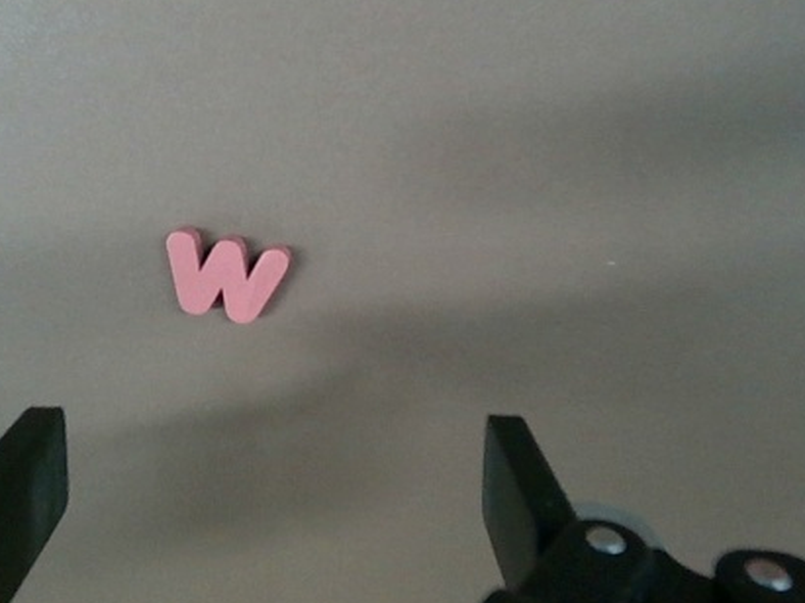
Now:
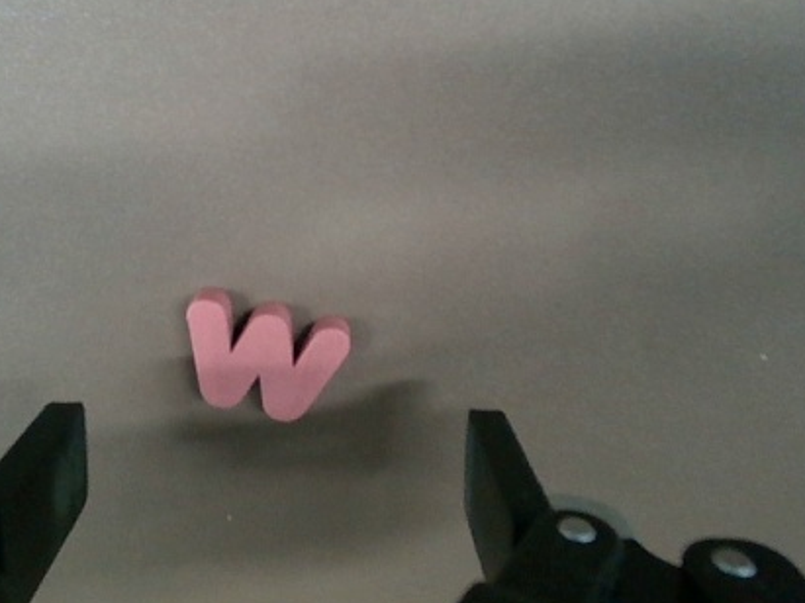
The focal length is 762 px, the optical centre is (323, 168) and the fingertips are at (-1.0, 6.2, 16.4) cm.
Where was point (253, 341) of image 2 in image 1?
[217, 263]
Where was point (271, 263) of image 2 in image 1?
[228, 204]
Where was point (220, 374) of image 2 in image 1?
[192, 288]
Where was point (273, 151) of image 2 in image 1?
[226, 121]
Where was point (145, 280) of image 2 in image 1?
[135, 221]
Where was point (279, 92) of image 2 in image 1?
[228, 77]
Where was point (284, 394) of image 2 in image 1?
[242, 301]
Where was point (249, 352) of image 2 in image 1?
[213, 271]
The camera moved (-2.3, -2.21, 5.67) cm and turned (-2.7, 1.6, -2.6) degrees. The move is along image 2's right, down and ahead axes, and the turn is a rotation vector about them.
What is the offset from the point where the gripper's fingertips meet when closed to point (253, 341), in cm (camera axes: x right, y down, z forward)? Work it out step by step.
Match in image 1: (217, 263)
Lens distortion: small
Without the rotation = (217, 263) rotated by (2.7, -1.6, 2.6) degrees = (192, 222)
Shift in y = 222 − 341 = -119 px
Pixels from centre = 222 − 168 = 54 px
Depth = (focal length × move down − pixels from centre × move ahead) ÷ shift = (762 × (-2.21) − 54 × 5.67) ÷ (-119) = (-1684.02 − 306.18) ÷ (-119) = -1990.2 ÷ (-119) = 16.7 cm
Right of the camera = (x − centre x) × depth ÷ focal length = (253 − 323) × 16.7 ÷ 762 = -1.5 cm
Down from the camera = (y − centre y) × depth ÷ focal length = (341 − 168) × 16.7 ÷ 762 = 3.8 cm
Offset = (right, down, depth) − fingertips = (-1.5, 3.8, 16.7) − (-1.0, 6.2, 16.4) = (-0.5, -2.4, 0.3) cm
If I closed now, would that point be between the fingertips? no
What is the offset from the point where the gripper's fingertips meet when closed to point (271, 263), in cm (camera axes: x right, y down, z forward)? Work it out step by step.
Match in image 1: (228, 204)
Lens distortion: small
Without the rotation = (228, 204) rotated by (2.7, -1.6, 2.6) degrees = (206, 163)
Shift in y = 163 − 263 = -100 px
Pixels from centre = 163 − 168 = -5 px
Depth = (focal length × move down − pixels from centre × move ahead) ÷ shift = (762 × (-2.21) − (-5) × 5.67) ÷ (-100) = (-1684.02 − (-28.35)) ÷ (-100) = -1655.67 ÷ (-100) = 16.6 cm
Right of the camera = (x − centre x) × depth ÷ focal length = (271 − 323) × 16.6 ÷ 762 = -1.1 cm
Down from the camera = (y − centre y) × depth ÷ focal length = (263 − 168) × 16.6 ÷ 762 = 2.1 cm
Offset = (right, down, depth) − fingertips = (-1.1, 2.1, 16.6) − (-1.0, 6.2, 16.4) = (-0.1, -4.1, 0.2) cm
If I closed now, would that point be between the fingertips? no
